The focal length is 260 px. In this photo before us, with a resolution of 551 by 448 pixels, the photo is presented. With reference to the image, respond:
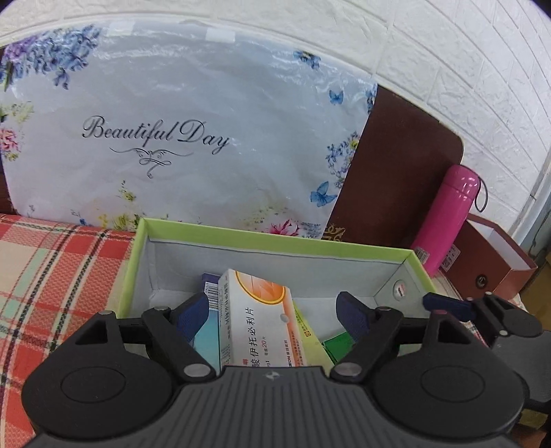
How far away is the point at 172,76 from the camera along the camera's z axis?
0.207 metres

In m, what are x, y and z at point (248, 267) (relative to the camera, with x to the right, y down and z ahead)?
(-0.021, 0.031, 0.228)

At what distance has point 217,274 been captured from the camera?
8.93 inches

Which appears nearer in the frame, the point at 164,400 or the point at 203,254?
the point at 164,400

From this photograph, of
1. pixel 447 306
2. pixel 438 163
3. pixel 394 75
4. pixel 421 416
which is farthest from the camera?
pixel 438 163

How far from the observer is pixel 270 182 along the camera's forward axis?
11.94 inches

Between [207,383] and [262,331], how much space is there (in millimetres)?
134

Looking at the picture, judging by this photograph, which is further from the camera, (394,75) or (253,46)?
(394,75)

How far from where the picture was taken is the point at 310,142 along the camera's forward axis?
0.921ft

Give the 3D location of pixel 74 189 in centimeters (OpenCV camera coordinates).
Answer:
(-25.2, -5.5, 25.2)

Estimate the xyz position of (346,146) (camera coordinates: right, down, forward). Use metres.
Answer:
(0.091, -0.106, 0.293)

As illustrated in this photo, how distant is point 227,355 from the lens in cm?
16.0

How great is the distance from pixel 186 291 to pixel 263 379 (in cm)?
20.6

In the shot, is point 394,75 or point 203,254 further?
point 394,75

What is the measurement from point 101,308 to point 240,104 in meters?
0.249

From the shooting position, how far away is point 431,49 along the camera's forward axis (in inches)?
9.23

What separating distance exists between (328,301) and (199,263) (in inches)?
6.19

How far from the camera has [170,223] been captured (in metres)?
0.189

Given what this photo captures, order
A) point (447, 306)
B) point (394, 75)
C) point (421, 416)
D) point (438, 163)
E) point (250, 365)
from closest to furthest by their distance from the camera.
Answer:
point (421, 416) → point (250, 365) → point (447, 306) → point (394, 75) → point (438, 163)

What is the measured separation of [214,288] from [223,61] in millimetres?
218

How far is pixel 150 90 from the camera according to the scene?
21.0 centimetres

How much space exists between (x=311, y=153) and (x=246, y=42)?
0.485 ft

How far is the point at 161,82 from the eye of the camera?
0.209m
